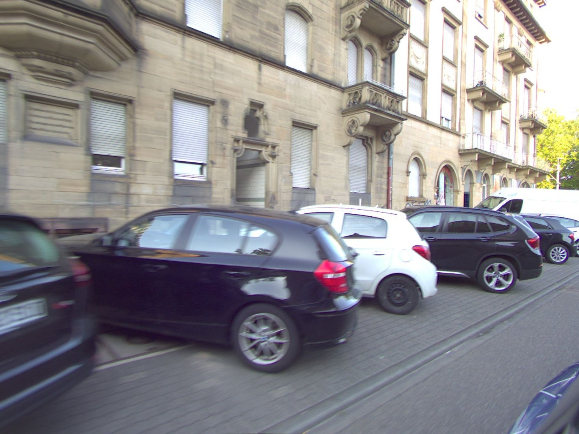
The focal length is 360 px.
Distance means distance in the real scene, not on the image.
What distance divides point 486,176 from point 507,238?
19956mm

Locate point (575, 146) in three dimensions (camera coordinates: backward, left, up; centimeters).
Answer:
(-6663, -4979, 1197)

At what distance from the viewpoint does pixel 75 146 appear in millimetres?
7271

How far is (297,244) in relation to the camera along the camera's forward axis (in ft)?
10.6

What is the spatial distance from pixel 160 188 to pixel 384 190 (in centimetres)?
997

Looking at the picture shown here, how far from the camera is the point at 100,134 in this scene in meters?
7.82

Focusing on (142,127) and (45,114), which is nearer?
(45,114)

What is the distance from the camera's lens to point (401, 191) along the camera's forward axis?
16581mm

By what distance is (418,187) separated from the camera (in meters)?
18.0

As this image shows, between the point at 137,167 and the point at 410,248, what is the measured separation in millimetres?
6260

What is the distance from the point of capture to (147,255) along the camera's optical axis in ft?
11.3

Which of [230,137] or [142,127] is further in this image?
[230,137]

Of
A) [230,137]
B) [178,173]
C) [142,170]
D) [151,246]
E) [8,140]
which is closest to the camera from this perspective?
[151,246]

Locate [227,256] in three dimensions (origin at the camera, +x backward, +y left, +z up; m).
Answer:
(-4.52, 0.79, -0.49)

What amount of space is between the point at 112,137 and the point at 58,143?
47.7 inches

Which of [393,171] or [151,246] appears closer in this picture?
[151,246]

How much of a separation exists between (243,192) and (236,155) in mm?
2290

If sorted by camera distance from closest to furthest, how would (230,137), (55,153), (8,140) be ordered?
1. (8,140)
2. (55,153)
3. (230,137)

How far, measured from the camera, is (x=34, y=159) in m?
6.77

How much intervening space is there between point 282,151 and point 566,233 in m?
8.78

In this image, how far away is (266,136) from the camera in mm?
10977

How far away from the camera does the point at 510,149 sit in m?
24.1

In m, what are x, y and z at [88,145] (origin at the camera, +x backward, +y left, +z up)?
(-7.50, 4.39, 1.50)
